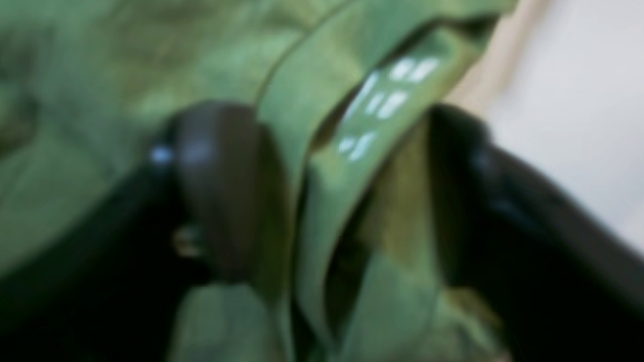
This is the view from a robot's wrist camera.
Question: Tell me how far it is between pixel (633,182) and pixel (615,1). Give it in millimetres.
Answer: 66 mm

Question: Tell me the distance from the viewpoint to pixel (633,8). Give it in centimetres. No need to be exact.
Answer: 14 cm

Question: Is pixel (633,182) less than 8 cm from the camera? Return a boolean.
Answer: false

